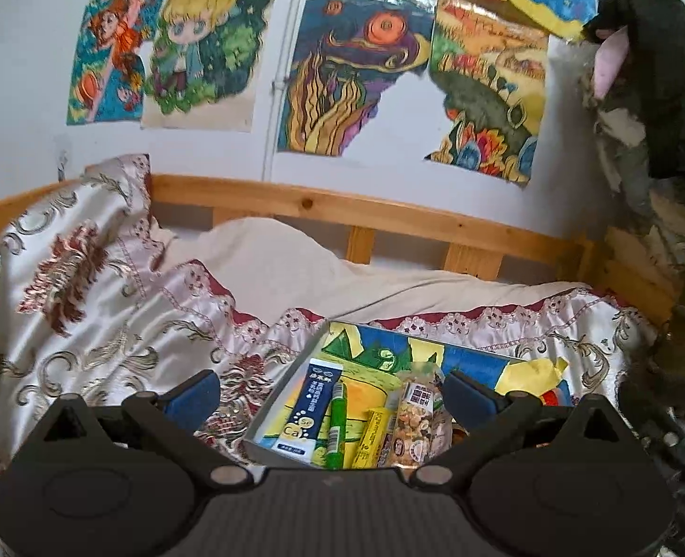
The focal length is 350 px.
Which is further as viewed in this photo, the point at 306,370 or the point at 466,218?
the point at 466,218

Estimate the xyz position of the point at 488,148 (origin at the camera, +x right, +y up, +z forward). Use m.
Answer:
(0.293, 0.260, 0.623)

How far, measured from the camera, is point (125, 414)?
3.03 inches

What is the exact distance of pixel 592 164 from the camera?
0.613 m

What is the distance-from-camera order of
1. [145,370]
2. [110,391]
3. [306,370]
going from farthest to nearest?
[306,370] → [145,370] → [110,391]

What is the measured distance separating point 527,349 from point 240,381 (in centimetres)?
42.2

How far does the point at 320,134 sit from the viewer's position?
62.3 centimetres

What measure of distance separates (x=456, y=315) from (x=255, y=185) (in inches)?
16.24

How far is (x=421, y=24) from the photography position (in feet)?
1.754

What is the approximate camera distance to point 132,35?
1.719ft

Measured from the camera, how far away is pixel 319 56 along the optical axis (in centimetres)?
56.5

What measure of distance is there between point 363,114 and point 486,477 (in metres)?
0.653

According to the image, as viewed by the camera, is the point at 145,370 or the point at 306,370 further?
the point at 306,370

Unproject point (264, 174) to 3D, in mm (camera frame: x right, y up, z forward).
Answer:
(-152, 204, 651)

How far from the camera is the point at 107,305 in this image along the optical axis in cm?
40.4

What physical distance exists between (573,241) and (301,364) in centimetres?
61.8

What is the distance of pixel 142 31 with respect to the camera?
52.2cm

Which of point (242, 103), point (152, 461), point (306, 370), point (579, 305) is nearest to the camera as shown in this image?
point (152, 461)

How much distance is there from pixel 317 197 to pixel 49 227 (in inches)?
17.36

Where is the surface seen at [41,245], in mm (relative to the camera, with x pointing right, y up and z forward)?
(-388, 46, 327)

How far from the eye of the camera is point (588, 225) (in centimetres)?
66.2

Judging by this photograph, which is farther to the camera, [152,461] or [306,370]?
[306,370]

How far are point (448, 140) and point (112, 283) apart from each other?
632mm
